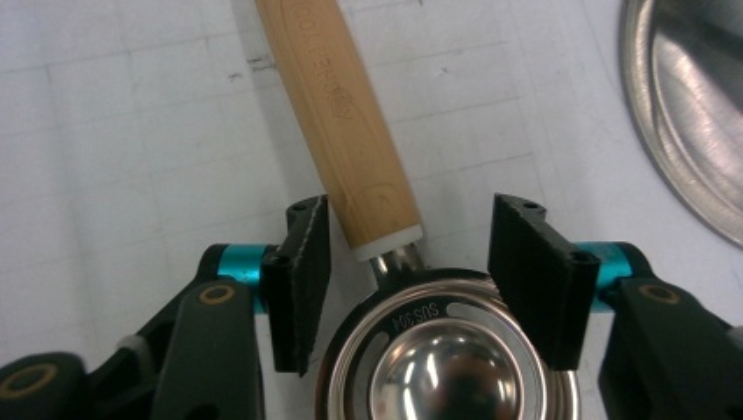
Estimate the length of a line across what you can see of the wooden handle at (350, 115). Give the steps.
Real size ≈ 2.2 cm
Endpoints: (304, 133), (378, 105)
Size in the image = √((378 - 304)² + (133 - 105)²) = 79 px
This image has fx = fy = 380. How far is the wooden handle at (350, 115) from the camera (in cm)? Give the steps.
Distance from the camera = focal length × real size / size in the image = 380 × 2.2 / 79 = 10.6 cm
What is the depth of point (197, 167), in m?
0.115
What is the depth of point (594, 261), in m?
0.065
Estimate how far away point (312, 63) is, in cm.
10.3
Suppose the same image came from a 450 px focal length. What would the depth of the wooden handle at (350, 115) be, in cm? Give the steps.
Distance from the camera = focal length × real size / size in the image = 450 × 2.2 / 79 = 12.5 cm
